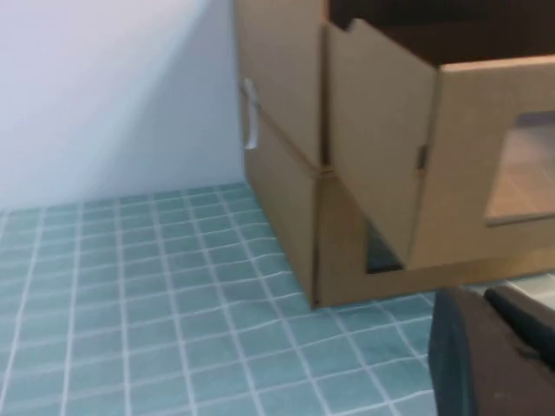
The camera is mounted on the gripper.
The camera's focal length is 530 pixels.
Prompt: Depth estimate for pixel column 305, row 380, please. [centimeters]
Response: It's about 40.4 centimeters away.

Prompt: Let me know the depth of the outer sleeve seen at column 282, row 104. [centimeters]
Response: It's about 48.0 centimeters away.

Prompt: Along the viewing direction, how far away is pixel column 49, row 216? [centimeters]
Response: It's roughly 68.8 centimeters from the lens.

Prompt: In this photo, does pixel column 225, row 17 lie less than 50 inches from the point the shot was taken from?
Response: Yes.

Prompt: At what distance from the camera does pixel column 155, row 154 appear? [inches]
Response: Roughly 28.2 inches.

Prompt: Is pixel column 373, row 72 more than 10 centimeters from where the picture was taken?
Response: Yes.

